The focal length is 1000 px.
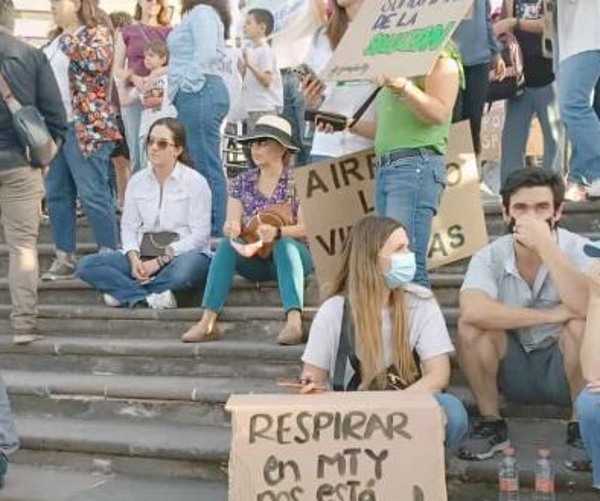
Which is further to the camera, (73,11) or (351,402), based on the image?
(73,11)

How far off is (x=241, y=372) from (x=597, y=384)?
2.17m

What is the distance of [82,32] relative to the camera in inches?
270

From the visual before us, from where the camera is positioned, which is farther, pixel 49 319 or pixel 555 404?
pixel 49 319

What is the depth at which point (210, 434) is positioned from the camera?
4621 mm

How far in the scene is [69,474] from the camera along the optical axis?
4626mm

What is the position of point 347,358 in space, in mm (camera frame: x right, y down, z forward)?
(197, 445, 4087)

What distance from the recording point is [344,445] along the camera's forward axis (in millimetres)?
3378

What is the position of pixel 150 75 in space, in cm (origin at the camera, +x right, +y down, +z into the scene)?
(-113, -132, 760)

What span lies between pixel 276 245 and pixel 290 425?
2.16m

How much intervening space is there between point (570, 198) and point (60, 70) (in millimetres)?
3719

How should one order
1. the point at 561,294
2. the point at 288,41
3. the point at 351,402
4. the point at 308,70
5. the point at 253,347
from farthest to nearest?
the point at 288,41, the point at 308,70, the point at 253,347, the point at 561,294, the point at 351,402

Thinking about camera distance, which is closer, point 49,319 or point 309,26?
point 49,319

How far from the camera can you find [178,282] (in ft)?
19.4

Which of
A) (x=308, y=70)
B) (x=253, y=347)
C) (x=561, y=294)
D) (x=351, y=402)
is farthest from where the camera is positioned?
(x=308, y=70)

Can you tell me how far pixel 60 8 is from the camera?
22.4 feet

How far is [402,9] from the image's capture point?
4644mm

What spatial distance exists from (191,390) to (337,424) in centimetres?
166

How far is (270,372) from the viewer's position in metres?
5.23

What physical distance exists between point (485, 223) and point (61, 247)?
2834 mm

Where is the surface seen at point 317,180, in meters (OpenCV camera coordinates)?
(0.09, -0.36, 5.22)

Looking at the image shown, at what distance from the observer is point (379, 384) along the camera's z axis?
3.95 m

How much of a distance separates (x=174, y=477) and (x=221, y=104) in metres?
3.30
